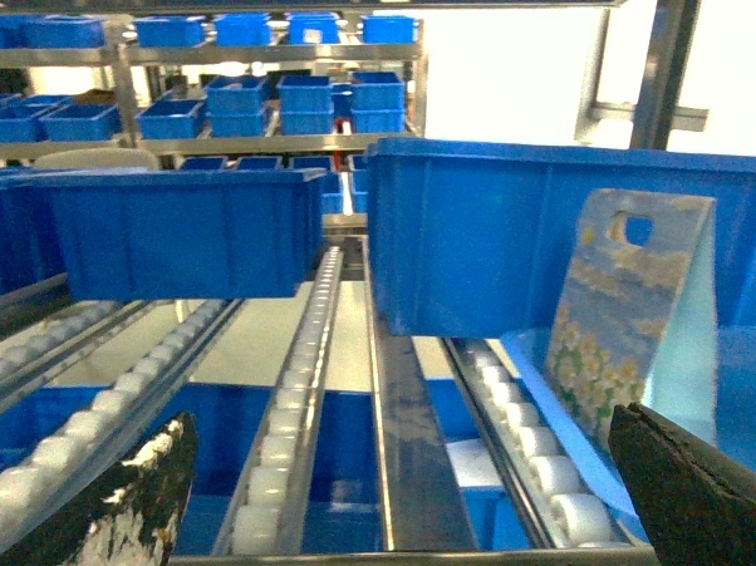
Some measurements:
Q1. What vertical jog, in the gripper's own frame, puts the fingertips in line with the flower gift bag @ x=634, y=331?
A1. Down: 9.0 centimeters.

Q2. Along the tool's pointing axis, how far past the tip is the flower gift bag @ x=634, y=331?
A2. 17.3 centimeters.

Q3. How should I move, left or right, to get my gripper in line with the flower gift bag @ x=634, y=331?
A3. Right.

